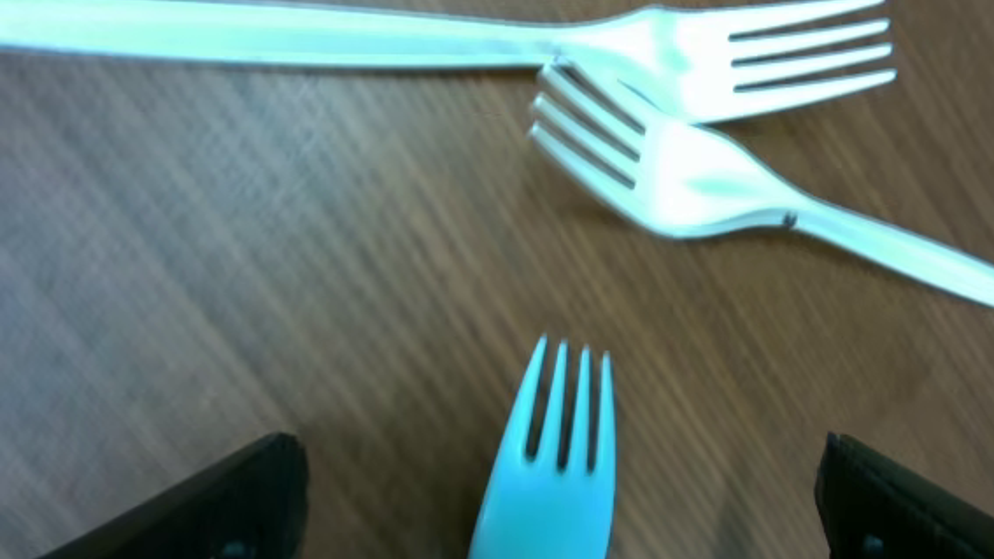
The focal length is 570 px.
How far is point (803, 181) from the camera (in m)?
0.15
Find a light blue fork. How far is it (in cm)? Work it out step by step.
Location: (544, 528)
Endpoints: (499, 453), (615, 482)
Size in pixels = sqrt((615 - 499)^2 + (482 - 453)^2) = 120 px
Real size ≈ 2.3 cm
Distance from the camera = focal length * real size / size in pixels = 570 * 2.3 / 120 = 10.9 cm
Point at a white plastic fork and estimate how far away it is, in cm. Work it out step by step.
Location: (688, 56)
Endpoints: (88, 54), (882, 57)
Size in pixels = sqrt((882 - 88)^2 + (57 - 54)^2) = 794 px
Real size ≈ 18.0 cm
Distance from the camera = focal length * real size / size in pixels = 570 * 18.0 / 794 = 12.9 cm
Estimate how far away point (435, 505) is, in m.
0.11
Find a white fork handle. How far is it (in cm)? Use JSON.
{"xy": [137, 25], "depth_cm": 10.0}
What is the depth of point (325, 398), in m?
0.10
